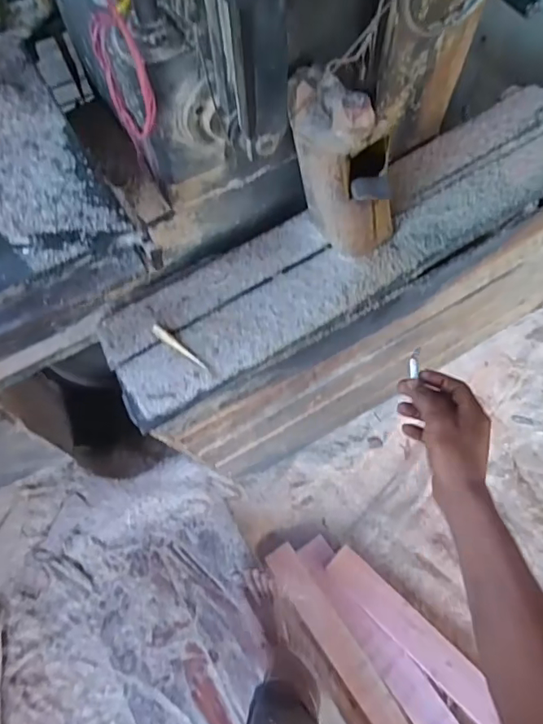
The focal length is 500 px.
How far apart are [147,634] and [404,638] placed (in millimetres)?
657

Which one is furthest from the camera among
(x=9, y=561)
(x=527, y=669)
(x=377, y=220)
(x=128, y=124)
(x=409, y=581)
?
(x=409, y=581)

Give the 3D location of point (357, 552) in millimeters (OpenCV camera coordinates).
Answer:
(253, 558, 1476)

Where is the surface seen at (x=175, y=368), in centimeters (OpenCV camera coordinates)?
(-17.5, 1.2, 92.4)

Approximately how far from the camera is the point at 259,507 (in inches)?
57.43

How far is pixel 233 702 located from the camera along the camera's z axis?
3.844 feet

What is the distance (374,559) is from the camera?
1466 mm

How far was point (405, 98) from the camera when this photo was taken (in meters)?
0.94

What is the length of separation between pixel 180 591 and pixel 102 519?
0.917 feet

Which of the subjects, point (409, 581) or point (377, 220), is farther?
point (409, 581)

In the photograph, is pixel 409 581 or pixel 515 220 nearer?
pixel 515 220

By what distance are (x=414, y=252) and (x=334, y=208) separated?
180 millimetres

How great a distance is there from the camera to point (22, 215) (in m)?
0.78

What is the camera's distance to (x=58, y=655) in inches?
48.75

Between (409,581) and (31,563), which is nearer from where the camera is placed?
(31,563)

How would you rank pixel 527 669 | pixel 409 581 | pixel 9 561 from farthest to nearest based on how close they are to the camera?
pixel 409 581 → pixel 9 561 → pixel 527 669

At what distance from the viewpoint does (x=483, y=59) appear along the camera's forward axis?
1.44 metres

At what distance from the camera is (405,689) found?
1.27m

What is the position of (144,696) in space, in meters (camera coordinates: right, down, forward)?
(-0.296, 0.782, 1.189)

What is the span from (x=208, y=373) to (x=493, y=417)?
105.9 cm

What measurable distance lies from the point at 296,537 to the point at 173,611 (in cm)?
39.7

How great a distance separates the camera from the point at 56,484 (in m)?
1.35

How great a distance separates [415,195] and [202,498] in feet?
3.04
